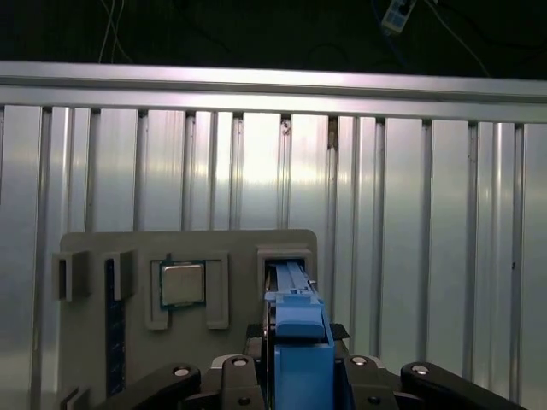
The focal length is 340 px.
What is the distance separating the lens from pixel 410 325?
0.28 m

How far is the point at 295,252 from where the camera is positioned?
24.9cm

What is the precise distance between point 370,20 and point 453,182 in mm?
1042

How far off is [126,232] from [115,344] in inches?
3.39

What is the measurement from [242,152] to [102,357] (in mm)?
201

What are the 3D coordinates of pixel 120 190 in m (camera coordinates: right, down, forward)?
(-0.126, -0.015, 0.282)

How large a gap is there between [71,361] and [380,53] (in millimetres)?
1185

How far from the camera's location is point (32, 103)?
282 millimetres

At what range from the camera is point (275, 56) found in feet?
3.65

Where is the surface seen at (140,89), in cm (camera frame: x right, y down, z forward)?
(-11.1, -10.1, 28.5)

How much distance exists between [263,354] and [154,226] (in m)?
0.18

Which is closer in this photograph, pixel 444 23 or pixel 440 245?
pixel 440 245

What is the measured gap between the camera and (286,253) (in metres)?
0.25

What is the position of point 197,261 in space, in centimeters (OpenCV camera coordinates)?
(-5.8, 4.2, 26.9)

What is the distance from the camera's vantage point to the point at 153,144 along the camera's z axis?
284 millimetres

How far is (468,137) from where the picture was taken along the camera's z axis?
0.957 ft

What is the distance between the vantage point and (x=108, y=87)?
0.939 feet

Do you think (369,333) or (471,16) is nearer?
(369,333)

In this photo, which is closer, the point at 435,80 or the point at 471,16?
the point at 435,80

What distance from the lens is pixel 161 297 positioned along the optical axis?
0.26 metres

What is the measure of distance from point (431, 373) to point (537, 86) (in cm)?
29.4
